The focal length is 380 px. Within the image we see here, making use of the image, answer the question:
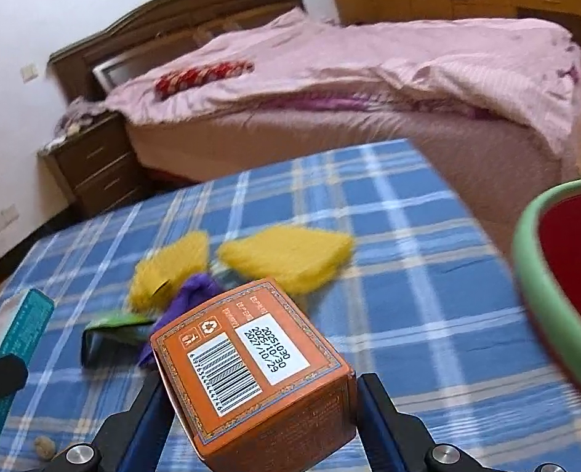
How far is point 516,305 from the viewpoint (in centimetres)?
20.8

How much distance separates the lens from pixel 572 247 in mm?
271

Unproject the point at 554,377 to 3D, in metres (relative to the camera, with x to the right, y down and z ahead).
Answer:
(0.145, 0.071, 0.160)

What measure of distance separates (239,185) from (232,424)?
0.378 metres

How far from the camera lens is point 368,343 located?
0.217m

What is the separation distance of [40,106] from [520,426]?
2300 mm

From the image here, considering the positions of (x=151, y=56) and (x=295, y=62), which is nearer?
(x=295, y=62)

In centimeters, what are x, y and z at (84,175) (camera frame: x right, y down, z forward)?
(-100.8, -32.4, 167.7)

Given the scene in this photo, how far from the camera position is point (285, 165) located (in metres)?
0.460

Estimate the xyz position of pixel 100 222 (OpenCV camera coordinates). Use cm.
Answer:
(-26.2, -2.4, 48.3)

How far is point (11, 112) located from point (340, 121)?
5.829 feet

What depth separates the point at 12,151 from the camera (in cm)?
163.2

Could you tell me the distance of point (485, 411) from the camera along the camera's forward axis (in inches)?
6.28

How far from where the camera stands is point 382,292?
0.250m

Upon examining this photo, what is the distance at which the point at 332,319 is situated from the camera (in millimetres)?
240

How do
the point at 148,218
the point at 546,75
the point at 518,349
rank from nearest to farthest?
the point at 518,349
the point at 148,218
the point at 546,75

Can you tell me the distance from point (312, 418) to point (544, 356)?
0.159m

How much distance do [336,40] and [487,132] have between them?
1.407m

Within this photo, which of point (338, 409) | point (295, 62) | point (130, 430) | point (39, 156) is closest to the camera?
point (130, 430)

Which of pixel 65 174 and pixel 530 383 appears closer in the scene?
pixel 530 383

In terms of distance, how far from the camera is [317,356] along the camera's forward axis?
103 millimetres

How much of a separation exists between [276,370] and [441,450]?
50 mm

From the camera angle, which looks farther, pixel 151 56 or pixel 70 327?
pixel 151 56
